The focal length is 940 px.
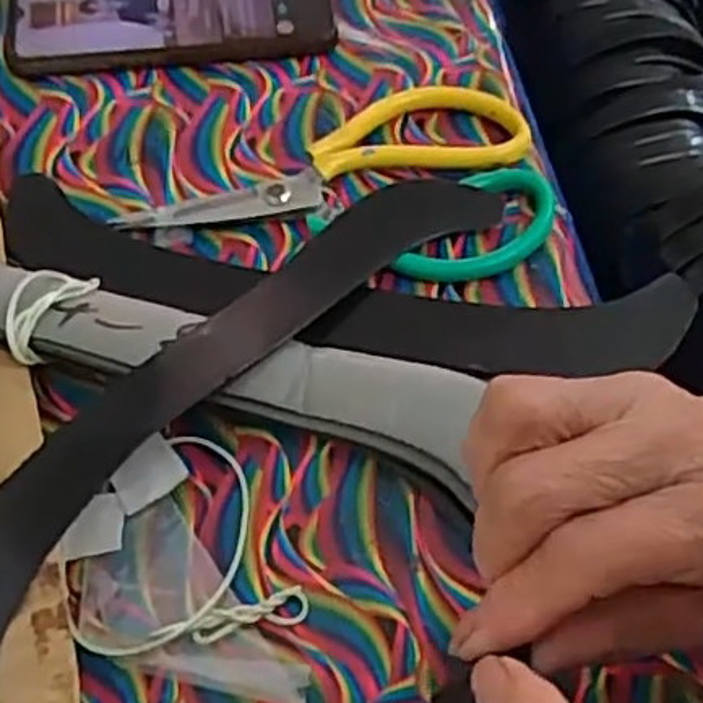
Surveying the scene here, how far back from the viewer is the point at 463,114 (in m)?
0.457

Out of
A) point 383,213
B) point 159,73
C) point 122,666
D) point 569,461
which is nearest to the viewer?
point 569,461

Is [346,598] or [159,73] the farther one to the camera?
[159,73]

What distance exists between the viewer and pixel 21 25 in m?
0.487

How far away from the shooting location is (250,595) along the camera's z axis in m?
0.326

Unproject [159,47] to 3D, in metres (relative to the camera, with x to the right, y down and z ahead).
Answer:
(-0.095, -0.152, 0.476)

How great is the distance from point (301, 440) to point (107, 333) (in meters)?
0.085

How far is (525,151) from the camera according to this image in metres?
0.433

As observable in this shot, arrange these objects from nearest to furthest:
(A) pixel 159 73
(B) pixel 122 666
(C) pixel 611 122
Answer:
(B) pixel 122 666 < (A) pixel 159 73 < (C) pixel 611 122

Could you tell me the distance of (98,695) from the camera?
1.017 ft

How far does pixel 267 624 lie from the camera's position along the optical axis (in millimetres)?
322

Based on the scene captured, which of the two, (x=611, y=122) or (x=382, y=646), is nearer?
(x=382, y=646)

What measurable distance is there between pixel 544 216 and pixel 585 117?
0.268 meters

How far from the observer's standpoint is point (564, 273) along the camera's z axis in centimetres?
40.4

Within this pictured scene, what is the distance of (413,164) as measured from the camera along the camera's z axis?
43.5 centimetres

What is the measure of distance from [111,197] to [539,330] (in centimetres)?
20.3

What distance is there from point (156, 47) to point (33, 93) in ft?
0.211

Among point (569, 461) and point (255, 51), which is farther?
point (255, 51)

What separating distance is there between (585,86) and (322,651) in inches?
19.28

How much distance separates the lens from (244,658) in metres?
0.315

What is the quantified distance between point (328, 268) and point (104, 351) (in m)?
0.099

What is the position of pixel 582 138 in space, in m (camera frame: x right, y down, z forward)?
(0.158, -0.145, 0.637)

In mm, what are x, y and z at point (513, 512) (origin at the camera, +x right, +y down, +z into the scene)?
(39, 39, 225)
